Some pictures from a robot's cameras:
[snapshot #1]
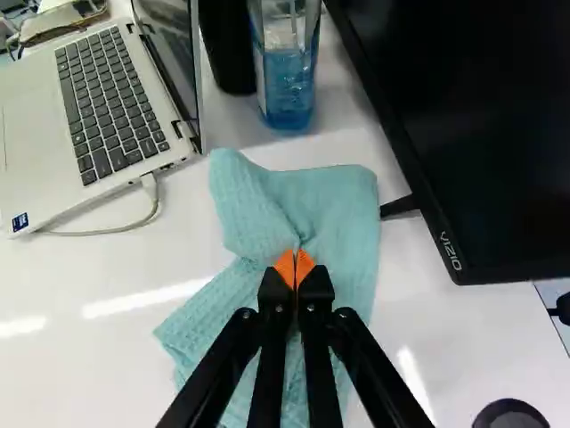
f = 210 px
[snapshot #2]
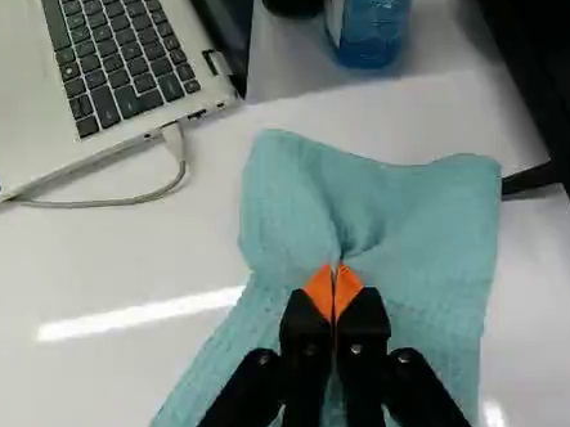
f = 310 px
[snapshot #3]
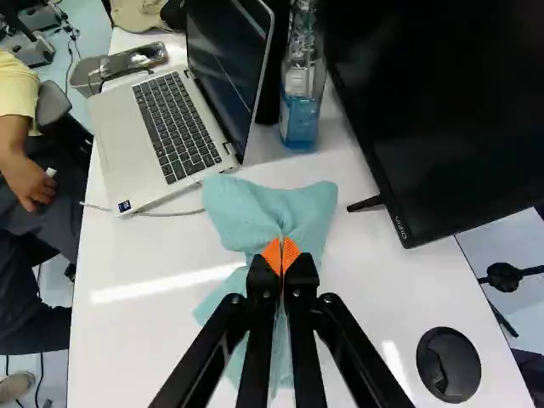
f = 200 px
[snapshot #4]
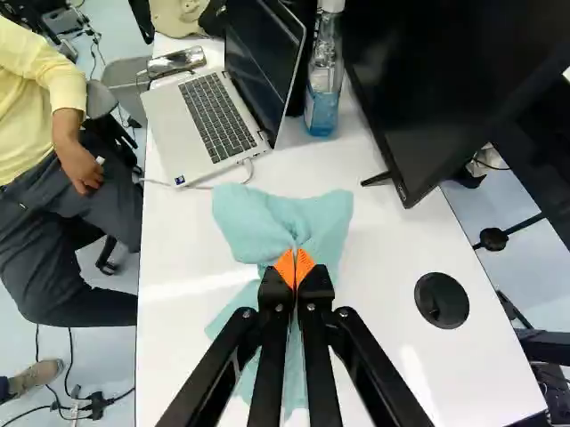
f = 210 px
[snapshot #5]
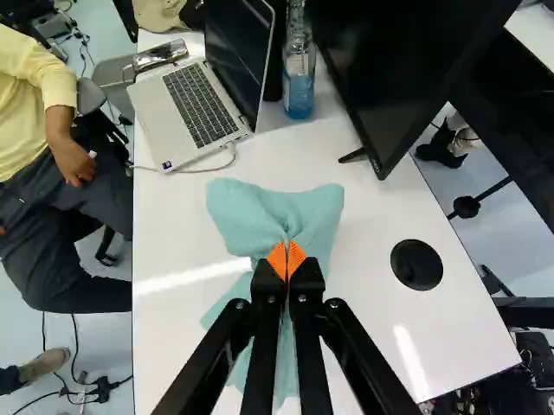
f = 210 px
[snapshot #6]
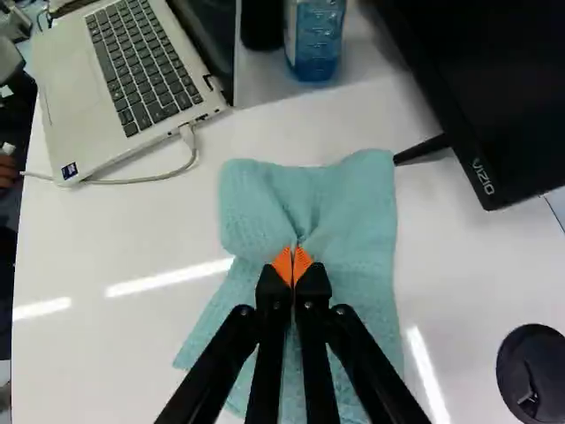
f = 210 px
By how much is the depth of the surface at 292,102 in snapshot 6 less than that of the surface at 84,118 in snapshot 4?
34.2 centimeters
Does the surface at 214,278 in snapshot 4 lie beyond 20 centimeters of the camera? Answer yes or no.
yes
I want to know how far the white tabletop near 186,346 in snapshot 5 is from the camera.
32.7 centimeters
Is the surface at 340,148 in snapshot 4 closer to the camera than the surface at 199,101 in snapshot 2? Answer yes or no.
no
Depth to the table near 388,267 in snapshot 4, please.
37.5 centimeters
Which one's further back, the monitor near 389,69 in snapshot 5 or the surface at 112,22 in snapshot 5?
the surface at 112,22 in snapshot 5
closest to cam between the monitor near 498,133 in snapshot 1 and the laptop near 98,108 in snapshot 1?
the monitor
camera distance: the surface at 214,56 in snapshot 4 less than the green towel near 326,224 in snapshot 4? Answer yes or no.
no
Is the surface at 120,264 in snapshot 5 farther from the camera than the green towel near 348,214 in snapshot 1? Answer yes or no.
yes
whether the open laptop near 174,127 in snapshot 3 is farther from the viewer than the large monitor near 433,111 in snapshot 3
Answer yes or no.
yes
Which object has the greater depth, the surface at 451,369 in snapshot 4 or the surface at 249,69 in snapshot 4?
the surface at 249,69 in snapshot 4
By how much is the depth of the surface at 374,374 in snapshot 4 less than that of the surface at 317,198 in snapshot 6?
12.9 centimeters
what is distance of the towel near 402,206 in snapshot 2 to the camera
20.1 centimeters
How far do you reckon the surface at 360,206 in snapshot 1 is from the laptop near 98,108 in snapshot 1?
35.7 centimeters
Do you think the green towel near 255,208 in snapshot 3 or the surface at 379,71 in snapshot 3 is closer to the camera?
the green towel near 255,208 in snapshot 3
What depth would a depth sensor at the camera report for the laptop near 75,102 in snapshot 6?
27.4 centimeters
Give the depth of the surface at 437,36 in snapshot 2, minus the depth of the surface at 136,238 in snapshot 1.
5.6 centimeters
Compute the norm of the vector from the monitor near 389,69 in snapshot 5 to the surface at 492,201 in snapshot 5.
144.9 centimeters
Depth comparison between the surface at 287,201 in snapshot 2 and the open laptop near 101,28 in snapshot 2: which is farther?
the open laptop near 101,28 in snapshot 2
